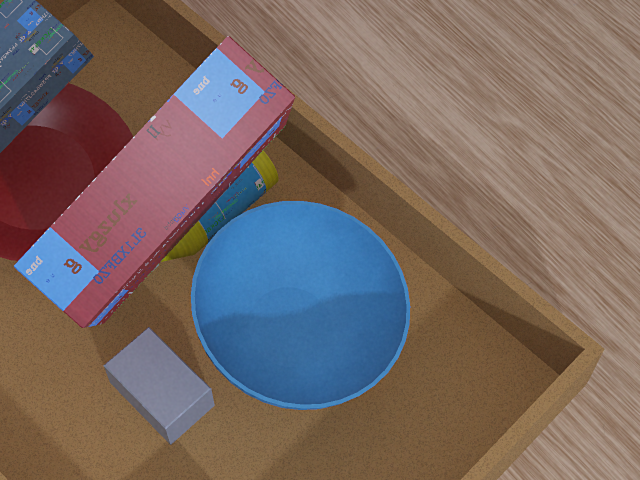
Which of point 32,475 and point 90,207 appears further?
point 32,475

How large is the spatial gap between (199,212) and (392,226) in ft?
0.630

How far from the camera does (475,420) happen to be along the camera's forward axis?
41.48 inches

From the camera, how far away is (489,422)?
1053 millimetres

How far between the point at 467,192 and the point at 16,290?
0.402 meters

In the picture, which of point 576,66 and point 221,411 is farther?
point 576,66

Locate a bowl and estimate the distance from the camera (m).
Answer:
[300,305], 1.055 m

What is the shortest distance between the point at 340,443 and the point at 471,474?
5.06 inches

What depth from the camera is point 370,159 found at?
108.3cm

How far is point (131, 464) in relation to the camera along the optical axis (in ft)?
3.397

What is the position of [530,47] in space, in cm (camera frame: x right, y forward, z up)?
(19.9, 122.8, 18.2)

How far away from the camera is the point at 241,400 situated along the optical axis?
106.1cm

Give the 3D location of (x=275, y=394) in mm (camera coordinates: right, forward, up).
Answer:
(-34, 1001, -119)

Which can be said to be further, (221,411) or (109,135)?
(109,135)

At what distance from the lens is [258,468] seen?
1034 millimetres

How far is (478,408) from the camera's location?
1.058 meters

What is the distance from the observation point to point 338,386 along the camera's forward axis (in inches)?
39.88

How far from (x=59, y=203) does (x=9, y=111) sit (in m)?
0.106
